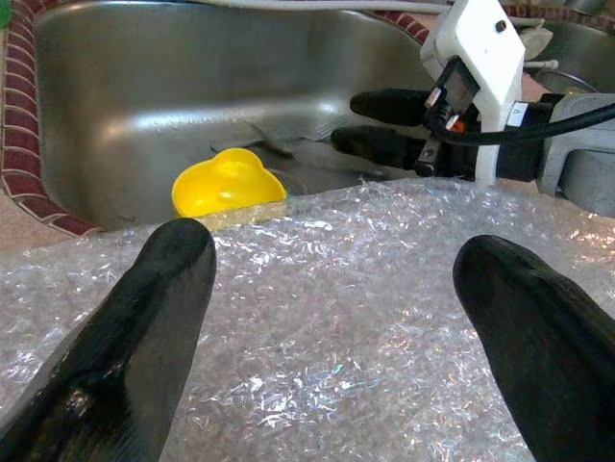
Measured in 3D, the distance from the spot at pixel [34, 229] to the spot at pixel [514, 338] is 19.9 centimeters.
The vector from the spot at pixel [381, 191] to the spot at pixel [161, 67] has a length of 34.3 centimeters.
Relative to the camera, the spot at pixel [34, 229] sits at a depth of 17.8 centimeters.
The camera is separated from the spot at pixel [476, 433] by 13.9 centimeters.
The distance from the spot at pixel [476, 433] to the spot at pixel [364, 377] is 4.4 centimeters.
Judging by eye, the spot at pixel [381, 191] is 21.0 centimeters from the camera.
